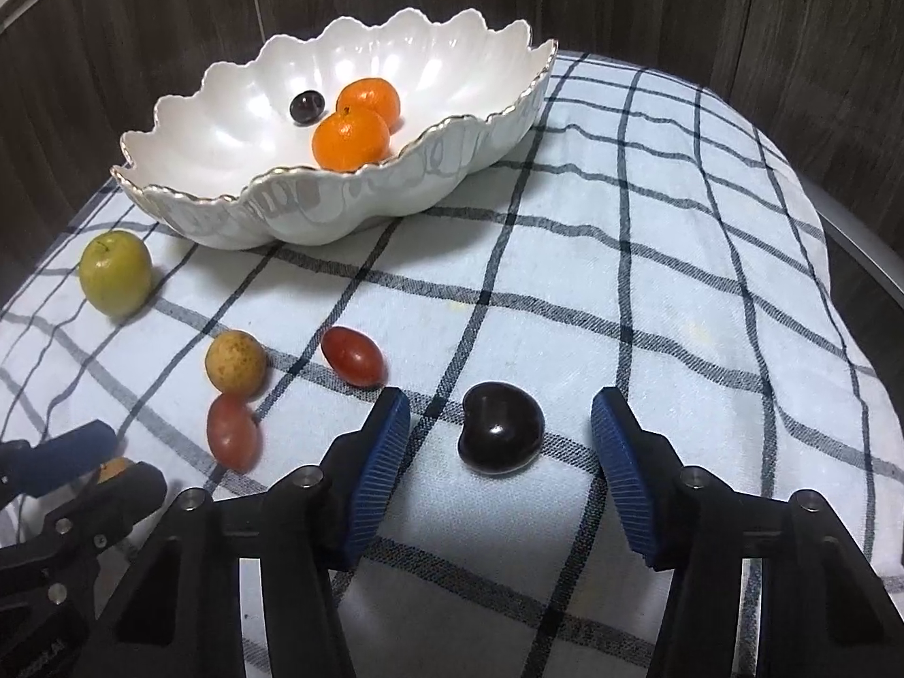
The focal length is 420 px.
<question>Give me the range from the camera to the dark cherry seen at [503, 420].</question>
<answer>11.5 cm.</answer>
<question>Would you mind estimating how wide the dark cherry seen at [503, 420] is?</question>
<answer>2.3 cm.</answer>
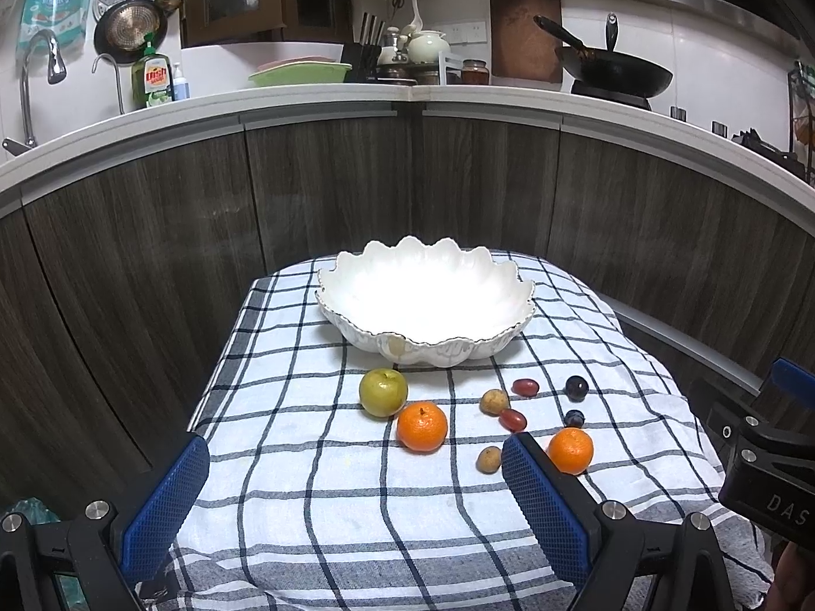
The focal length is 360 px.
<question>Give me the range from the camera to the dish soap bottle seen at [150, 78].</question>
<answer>65.2 cm.</answer>
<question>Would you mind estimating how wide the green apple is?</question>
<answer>4.6 cm.</answer>
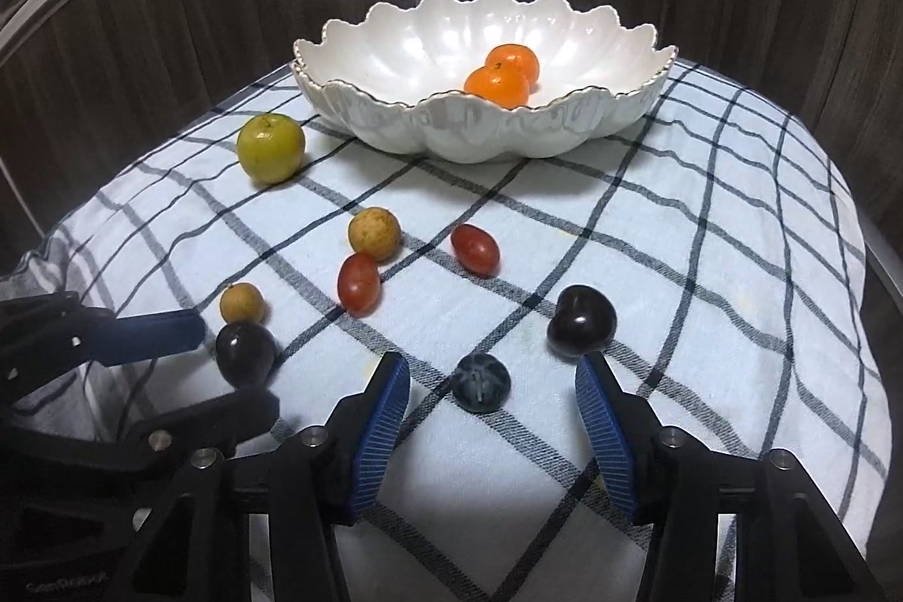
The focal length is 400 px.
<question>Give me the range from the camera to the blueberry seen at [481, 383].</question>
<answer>13.1 cm.</answer>
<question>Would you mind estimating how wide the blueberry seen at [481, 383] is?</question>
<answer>2.1 cm.</answer>
